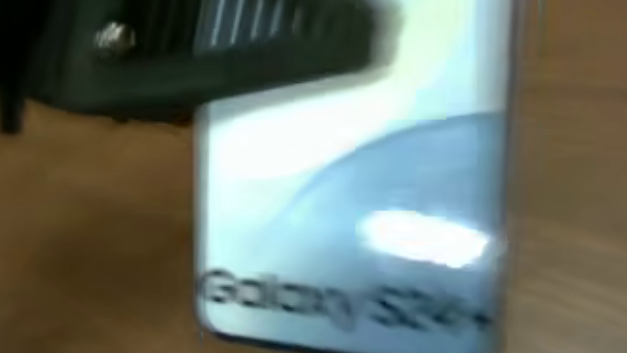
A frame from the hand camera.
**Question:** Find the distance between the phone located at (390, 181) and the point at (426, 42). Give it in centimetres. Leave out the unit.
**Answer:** 3

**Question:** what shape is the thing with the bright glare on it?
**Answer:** a rectangle with rounded corners

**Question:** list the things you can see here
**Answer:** a phone, a black gripper, a brown wooden surface

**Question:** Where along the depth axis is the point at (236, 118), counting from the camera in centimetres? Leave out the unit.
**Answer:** 15

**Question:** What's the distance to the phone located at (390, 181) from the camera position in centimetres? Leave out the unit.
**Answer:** 13

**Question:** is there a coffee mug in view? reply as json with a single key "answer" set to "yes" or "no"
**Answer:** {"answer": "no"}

